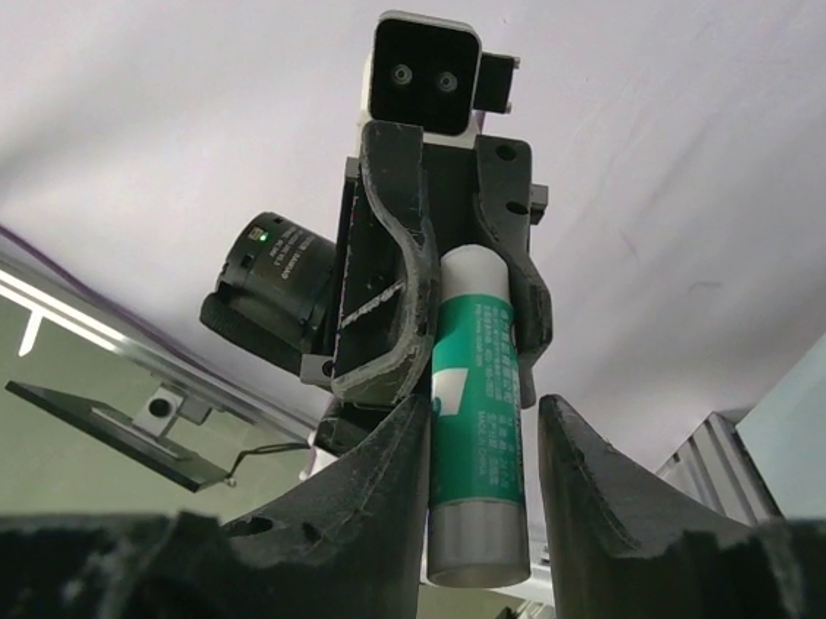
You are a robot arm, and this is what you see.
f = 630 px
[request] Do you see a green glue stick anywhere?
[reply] yes
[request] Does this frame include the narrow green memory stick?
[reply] no
